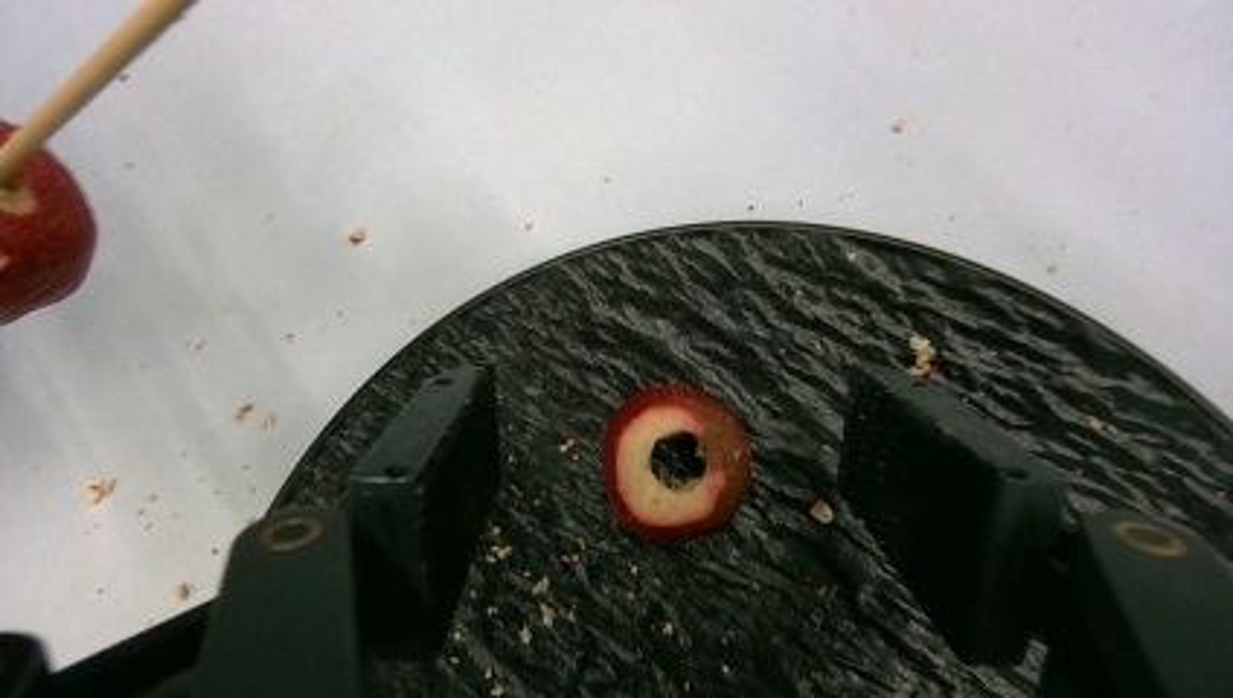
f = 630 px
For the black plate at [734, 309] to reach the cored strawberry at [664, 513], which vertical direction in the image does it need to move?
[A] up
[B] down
[B]
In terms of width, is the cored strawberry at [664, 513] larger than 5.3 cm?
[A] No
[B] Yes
[A]
